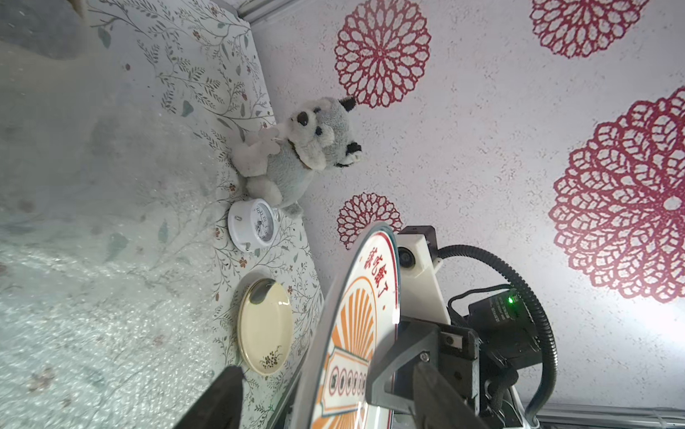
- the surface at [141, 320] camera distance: 0.300 m.
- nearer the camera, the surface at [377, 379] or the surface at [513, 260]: The surface at [377, 379].
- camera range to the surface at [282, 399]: 0.527 m.
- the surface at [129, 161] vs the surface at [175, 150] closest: The surface at [129, 161].
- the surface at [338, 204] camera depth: 0.761 m.
